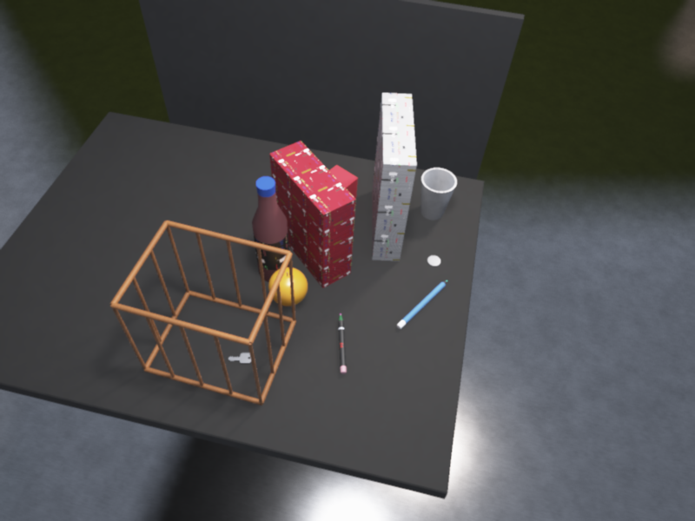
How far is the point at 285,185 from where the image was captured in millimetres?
1001

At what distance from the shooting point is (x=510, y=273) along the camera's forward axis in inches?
79.71

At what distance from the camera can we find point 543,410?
1710 millimetres

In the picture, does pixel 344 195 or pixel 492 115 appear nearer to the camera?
pixel 344 195

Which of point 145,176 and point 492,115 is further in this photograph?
point 492,115

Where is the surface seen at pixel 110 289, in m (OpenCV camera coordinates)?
(-0.436, 0.054, 1.056)

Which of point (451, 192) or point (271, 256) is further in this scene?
point (451, 192)

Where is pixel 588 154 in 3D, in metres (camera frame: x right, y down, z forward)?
(1.025, -0.452, 2.436)

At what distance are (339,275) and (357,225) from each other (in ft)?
0.476

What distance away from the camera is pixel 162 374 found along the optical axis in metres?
0.945

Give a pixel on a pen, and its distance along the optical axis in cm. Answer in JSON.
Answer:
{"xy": [341, 346], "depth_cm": 99.0}

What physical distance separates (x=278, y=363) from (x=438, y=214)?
457 mm

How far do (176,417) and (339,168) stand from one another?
0.582 m

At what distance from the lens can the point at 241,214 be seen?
3.882ft

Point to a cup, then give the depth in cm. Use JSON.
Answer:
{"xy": [433, 199], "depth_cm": 113.6}

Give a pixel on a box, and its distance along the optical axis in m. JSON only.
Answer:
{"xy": [393, 175], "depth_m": 0.944}

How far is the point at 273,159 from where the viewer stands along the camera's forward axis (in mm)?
995

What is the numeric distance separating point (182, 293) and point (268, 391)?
10.26 inches

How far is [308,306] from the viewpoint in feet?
3.441

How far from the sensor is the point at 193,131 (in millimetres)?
1337
